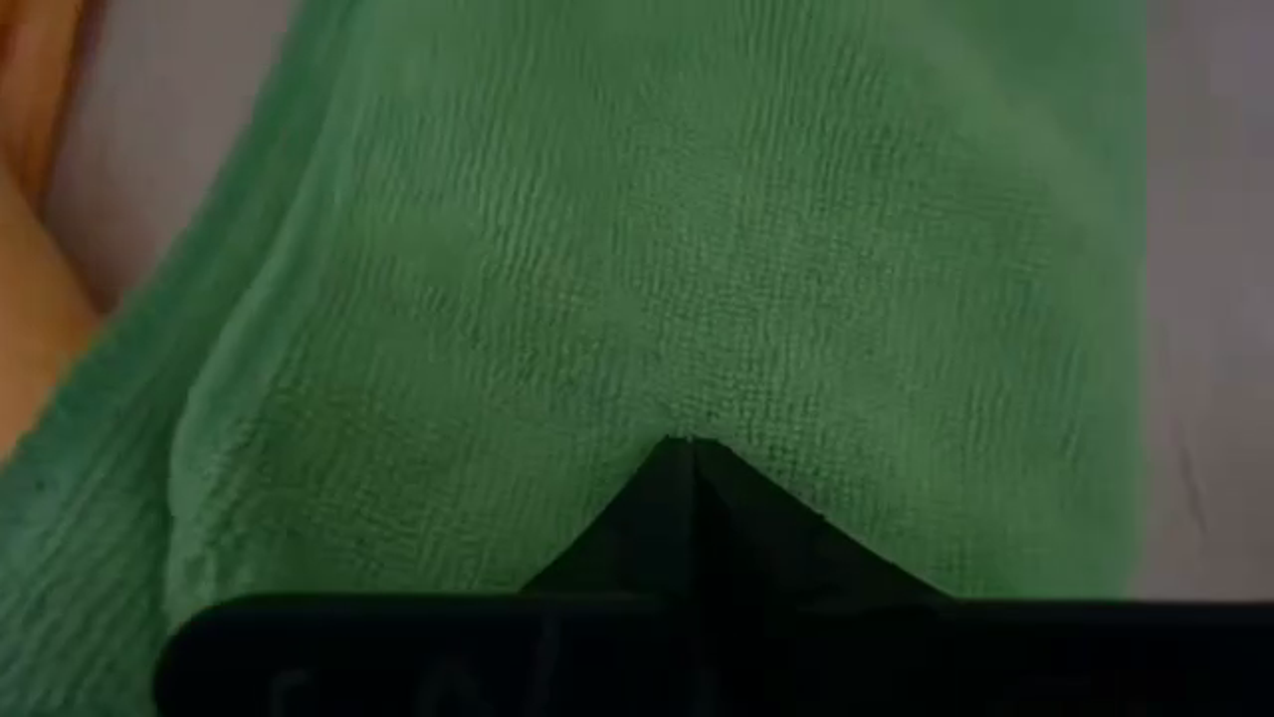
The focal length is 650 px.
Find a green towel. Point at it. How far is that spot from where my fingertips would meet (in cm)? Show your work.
Where the fingertips would meet: at (702, 477), depth ≈ 11.0 cm
Green towel: at (600, 226), depth ≈ 11.1 cm
Ahead = object depth - fingertip depth = 11.1 - 11.0 = 0.1 cm
Right of the fingertips ≈ -1.7 cm
Down from the fingertips ≈ -4.3 cm
Total distance = √(ahead² + right² + down²) = √(0.1² + (-1.7)² + (-4.3)²) = 4.6 cm
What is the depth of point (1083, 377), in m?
0.123
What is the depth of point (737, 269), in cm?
11.4
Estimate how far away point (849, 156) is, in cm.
12.1
